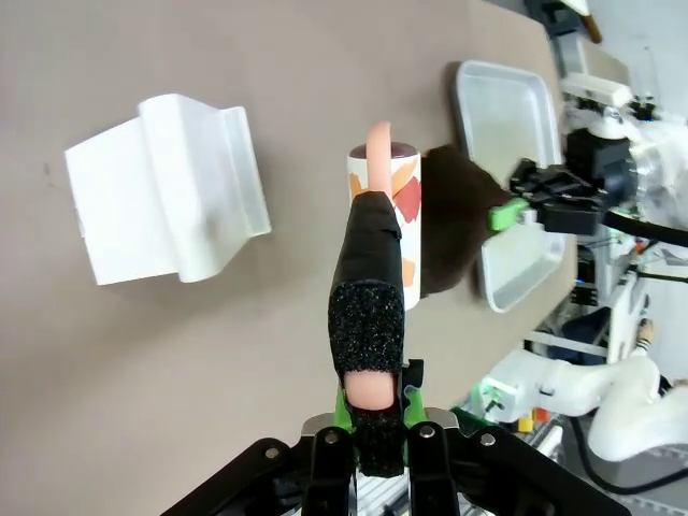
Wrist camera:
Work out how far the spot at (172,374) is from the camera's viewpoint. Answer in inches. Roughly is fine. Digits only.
11
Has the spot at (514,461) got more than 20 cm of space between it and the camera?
Nope
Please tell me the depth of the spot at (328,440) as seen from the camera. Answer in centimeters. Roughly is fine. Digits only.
10
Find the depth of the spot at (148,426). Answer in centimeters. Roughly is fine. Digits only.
28
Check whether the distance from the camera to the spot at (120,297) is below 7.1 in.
Nope
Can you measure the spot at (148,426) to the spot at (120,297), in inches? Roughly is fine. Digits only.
4
